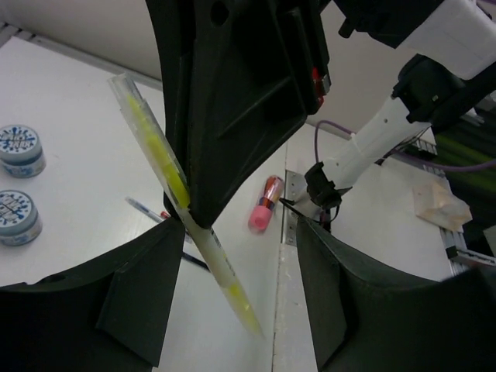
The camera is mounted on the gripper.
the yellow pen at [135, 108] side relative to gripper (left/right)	left
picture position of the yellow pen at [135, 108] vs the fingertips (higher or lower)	higher
